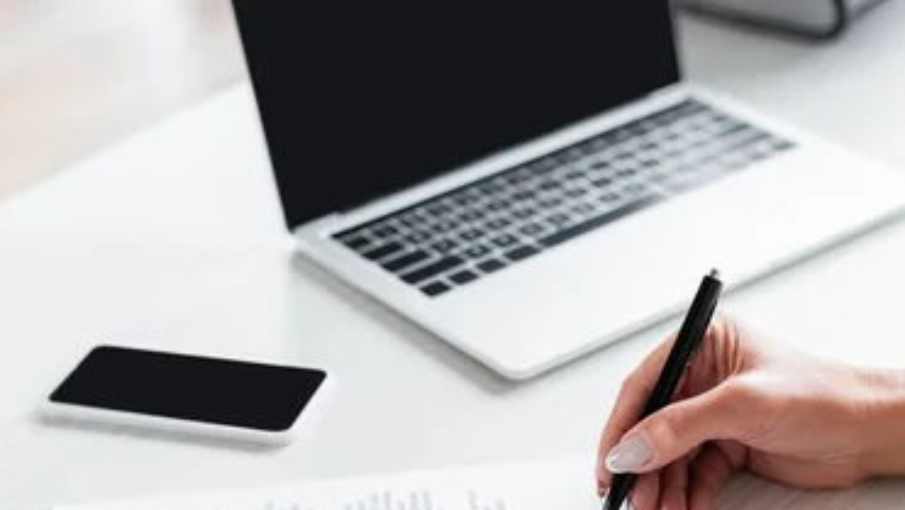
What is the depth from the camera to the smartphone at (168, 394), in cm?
95.8
